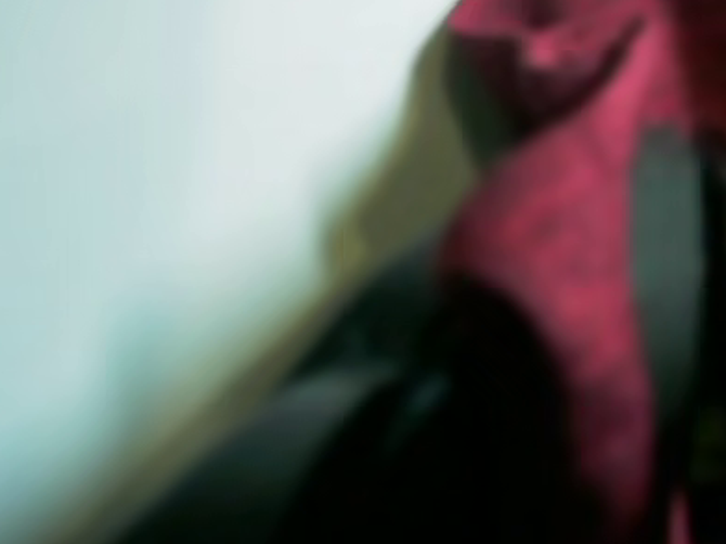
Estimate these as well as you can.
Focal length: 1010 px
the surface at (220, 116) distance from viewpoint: 12.7 centimeters
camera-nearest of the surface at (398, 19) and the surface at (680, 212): The surface at (680, 212)
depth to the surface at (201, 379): 12.6 centimeters
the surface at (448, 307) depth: 9.1 centimeters
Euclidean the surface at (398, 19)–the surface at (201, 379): 4.9 centimeters
